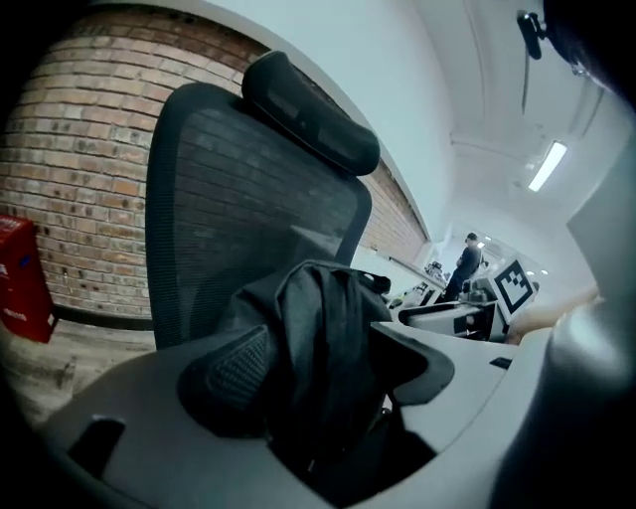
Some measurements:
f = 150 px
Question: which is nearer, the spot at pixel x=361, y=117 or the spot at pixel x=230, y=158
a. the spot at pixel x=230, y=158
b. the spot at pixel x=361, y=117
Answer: a

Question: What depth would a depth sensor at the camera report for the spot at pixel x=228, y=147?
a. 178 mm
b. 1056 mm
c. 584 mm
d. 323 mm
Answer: a

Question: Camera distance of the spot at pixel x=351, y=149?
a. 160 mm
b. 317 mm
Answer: b

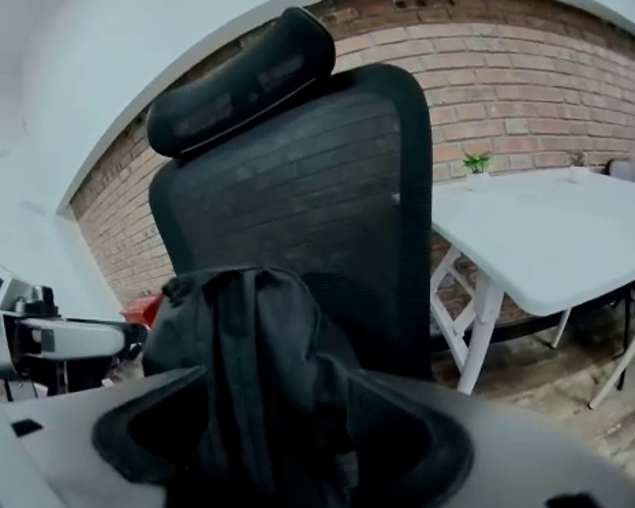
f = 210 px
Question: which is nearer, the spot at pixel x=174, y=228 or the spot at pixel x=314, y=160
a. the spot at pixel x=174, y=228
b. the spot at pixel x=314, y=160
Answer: b

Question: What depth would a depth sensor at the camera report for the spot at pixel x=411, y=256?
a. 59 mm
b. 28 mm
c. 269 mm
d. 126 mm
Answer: c

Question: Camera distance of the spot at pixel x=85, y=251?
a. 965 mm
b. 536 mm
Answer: a

